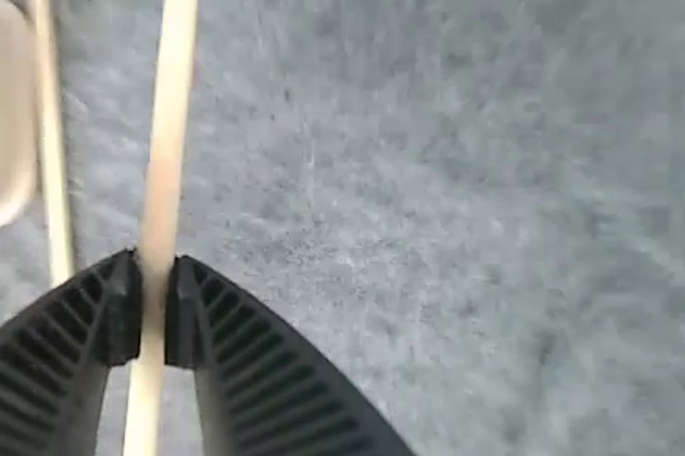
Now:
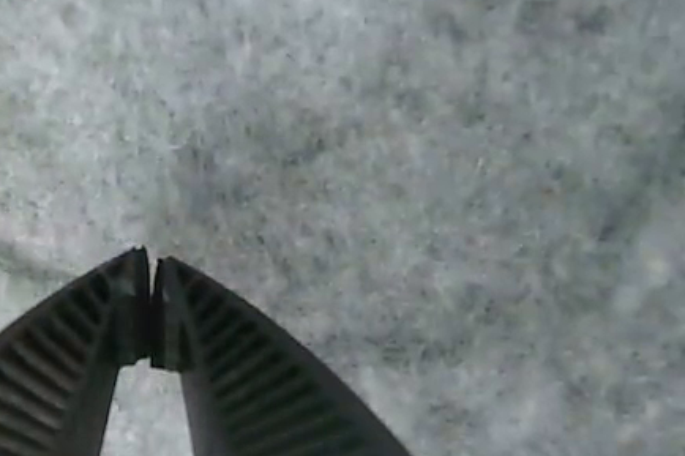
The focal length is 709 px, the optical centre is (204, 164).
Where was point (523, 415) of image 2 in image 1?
out of view
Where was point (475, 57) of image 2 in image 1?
[404, 343]
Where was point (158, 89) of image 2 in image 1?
hidden
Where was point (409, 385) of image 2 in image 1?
out of view
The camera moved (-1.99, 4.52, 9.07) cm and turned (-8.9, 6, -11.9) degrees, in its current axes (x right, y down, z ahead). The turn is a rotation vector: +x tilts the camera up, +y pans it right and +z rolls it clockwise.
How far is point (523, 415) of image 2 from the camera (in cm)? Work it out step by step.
In image 1: out of view, so can't triangulate
Depth ≈ 12.8 cm
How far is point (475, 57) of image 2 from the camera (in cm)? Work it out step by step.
In image 1: (404, 343)
Lens distortion: small
Without the rotation = (404, 343) rotated by (8.9, -6, 11.9) degrees = (294, 255)
Shift in y = 255 - 57 = 198 px
Pixels from centre = 255 - 164 = 91 px
Depth = (focal length * move down - pixels from centre * move ahead) / shift = (709 * 4.52 - 91 * 9.07) / 198 = (3204.68 - 825.37) / 198 = 2379.31 / 198 = 12.0 cm
